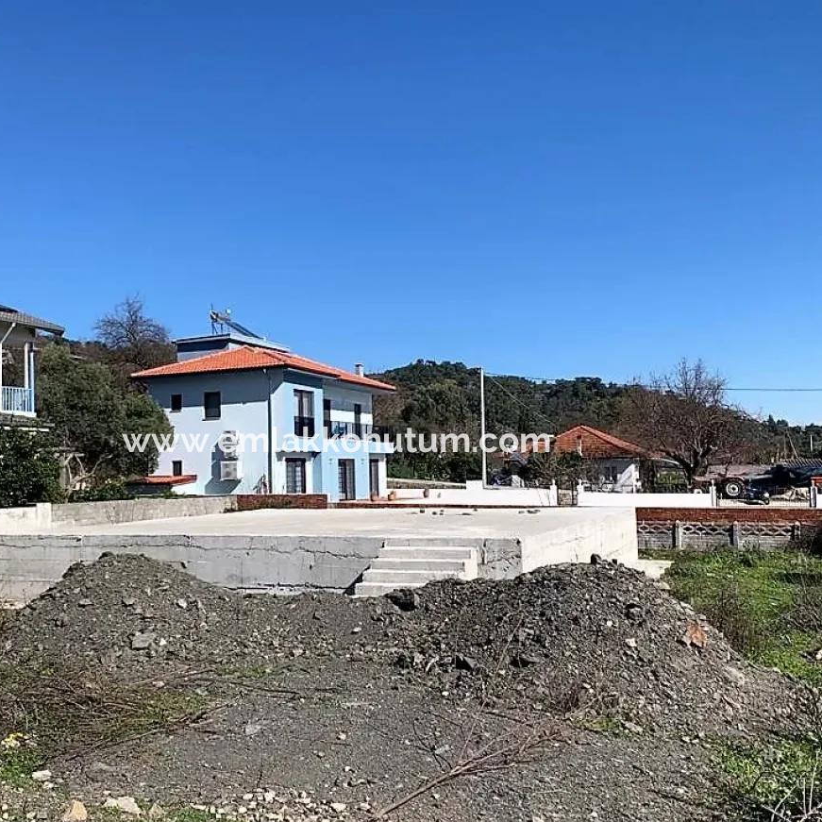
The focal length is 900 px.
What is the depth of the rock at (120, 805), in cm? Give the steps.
Edges: (104, 802), (141, 810)
Actual span ≈ 19.6 cm
Apparent span = √((141 - 104)² + (810 - 802)²) = 38 px
Depth = focal length · actual span / apparent span = 900 · 19.6 / 38 = 464.2 cm
